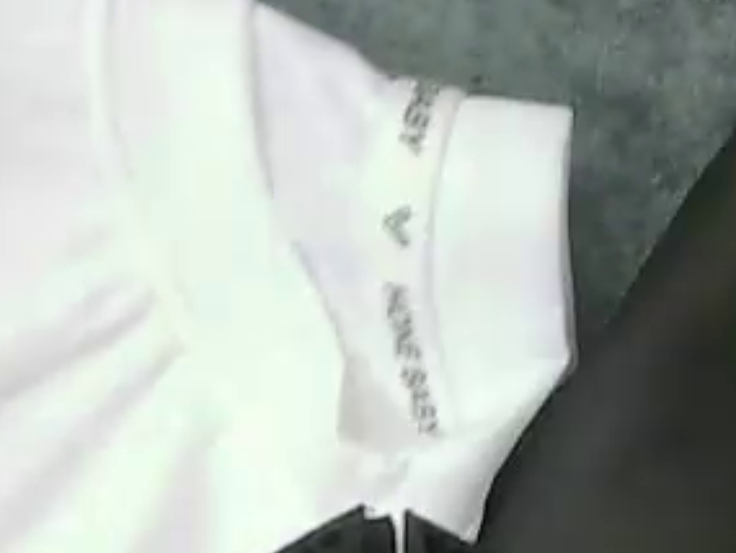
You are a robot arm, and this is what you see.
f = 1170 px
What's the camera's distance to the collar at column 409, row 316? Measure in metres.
Maybe 0.185 metres.
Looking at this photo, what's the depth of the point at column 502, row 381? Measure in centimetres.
Approximately 18.3 centimetres.
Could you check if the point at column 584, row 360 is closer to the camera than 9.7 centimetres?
No.
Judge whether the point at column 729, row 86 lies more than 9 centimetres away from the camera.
Yes.
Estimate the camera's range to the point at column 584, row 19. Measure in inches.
Somewhere near 7.4 inches.
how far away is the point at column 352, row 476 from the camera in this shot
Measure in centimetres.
It's about 18.6 centimetres away.
